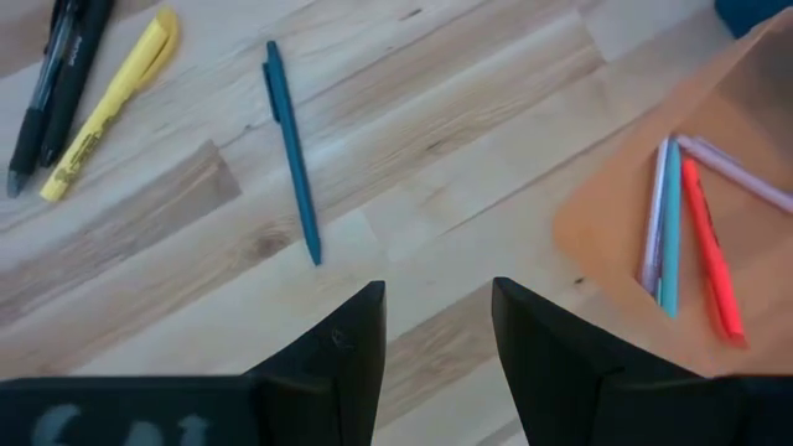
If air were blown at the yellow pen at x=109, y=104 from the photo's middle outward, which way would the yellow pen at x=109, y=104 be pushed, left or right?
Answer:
left
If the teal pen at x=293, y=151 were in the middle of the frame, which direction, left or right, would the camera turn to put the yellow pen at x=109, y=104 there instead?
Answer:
left
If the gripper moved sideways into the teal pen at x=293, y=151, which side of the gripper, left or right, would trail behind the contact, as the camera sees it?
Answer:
right
